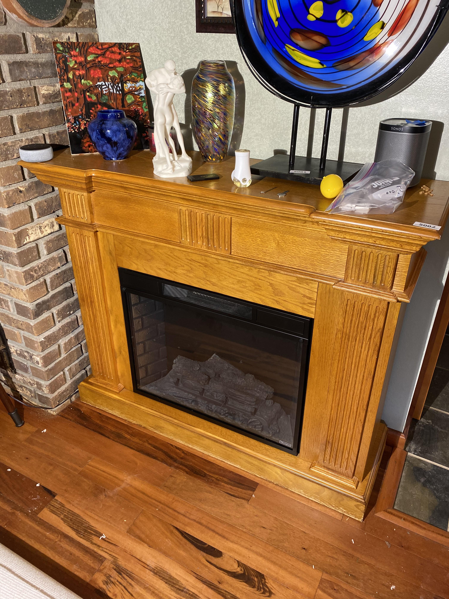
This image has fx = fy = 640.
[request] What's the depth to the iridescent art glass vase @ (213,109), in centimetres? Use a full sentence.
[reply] From the lens, the iridescent art glass vase @ (213,109) is about 161 centimeters away.
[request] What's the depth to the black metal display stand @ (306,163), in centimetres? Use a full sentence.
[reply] From the lens, the black metal display stand @ (306,163) is about 160 centimeters away.
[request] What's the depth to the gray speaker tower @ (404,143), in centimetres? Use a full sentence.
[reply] From the lens, the gray speaker tower @ (404,143) is about 144 centimeters away.
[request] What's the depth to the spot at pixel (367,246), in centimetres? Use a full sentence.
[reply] From the lens, the spot at pixel (367,246) is about 140 centimeters away.
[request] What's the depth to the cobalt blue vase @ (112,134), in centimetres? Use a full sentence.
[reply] From the lens, the cobalt blue vase @ (112,134) is about 167 centimeters away.
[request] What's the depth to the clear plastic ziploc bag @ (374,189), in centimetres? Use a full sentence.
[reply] From the lens, the clear plastic ziploc bag @ (374,189) is about 139 centimeters away.
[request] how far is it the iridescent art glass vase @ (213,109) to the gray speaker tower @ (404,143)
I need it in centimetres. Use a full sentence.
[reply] Taking depth into account, the iridescent art glass vase @ (213,109) and the gray speaker tower @ (404,143) are 48 centimeters apart.
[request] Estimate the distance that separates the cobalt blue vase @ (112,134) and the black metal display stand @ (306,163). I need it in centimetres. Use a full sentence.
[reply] The vector from the cobalt blue vase @ (112,134) to the black metal display stand @ (306,163) has a length of 51 centimeters.
